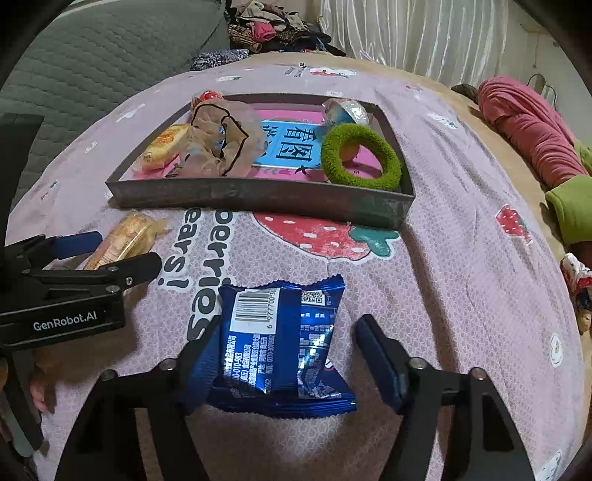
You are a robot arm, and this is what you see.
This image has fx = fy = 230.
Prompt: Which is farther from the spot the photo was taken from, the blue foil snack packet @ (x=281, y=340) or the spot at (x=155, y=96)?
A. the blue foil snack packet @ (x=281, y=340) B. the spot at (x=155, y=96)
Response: B.

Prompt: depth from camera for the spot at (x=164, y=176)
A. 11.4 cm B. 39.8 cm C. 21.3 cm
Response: C.

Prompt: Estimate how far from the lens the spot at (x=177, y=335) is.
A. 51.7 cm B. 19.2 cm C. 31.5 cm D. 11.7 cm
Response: D.

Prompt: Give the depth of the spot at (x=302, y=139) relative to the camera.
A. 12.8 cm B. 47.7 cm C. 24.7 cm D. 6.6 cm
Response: C.

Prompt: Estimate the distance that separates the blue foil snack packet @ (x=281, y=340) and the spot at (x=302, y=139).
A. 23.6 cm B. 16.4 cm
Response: A.

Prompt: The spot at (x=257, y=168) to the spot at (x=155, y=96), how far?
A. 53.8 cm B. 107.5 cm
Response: A.

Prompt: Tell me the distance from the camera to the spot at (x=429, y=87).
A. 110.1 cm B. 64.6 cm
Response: B.

